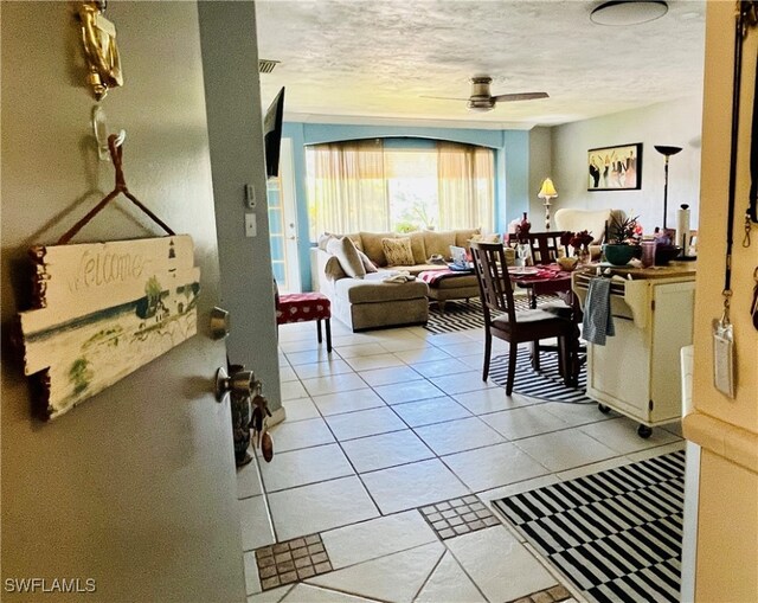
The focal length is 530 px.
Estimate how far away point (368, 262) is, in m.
6.051
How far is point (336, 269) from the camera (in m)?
5.777
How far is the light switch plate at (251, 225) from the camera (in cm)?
283.6
